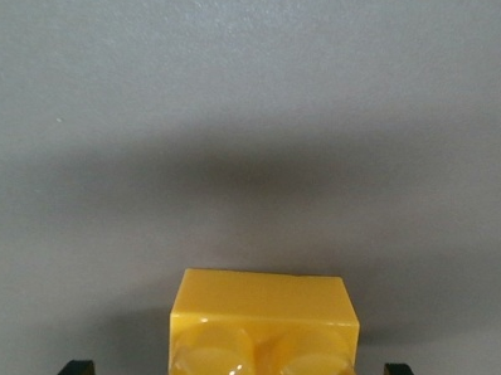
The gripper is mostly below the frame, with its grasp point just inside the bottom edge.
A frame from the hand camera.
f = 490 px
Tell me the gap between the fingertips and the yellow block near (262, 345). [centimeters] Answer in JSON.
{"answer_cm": 1.2}
